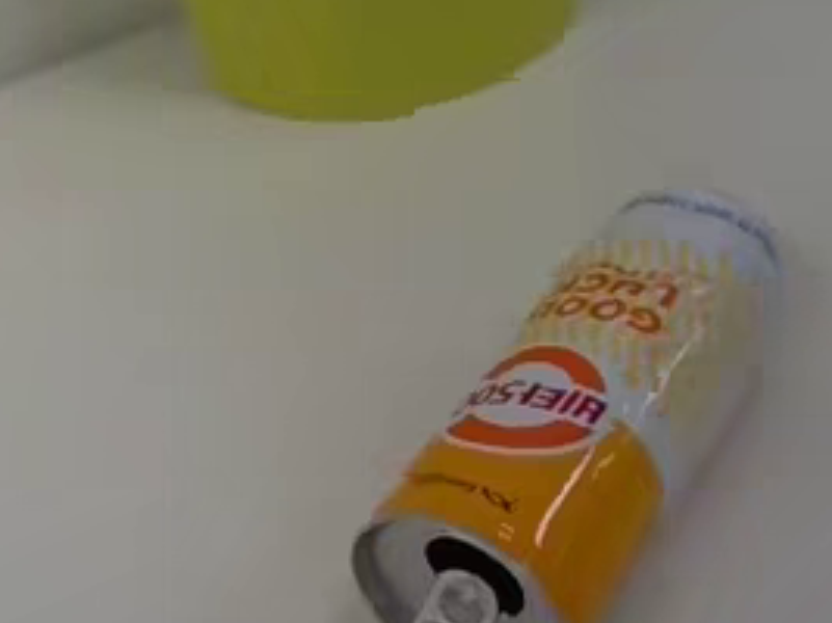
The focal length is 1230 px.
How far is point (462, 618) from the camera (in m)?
0.26
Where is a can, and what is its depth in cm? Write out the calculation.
Location: (531, 515)
Edge pixels: (497, 367), (672, 498)
Apparent span = sqrt((672 - 497)^2 + (498 - 367)^2) = 219 px
Actual span ≈ 4.7 cm
Distance = focal length * actual span / apparent span = 1230 * 4.7 / 219 = 26.4 cm
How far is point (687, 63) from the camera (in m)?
0.45
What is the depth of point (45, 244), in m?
0.44
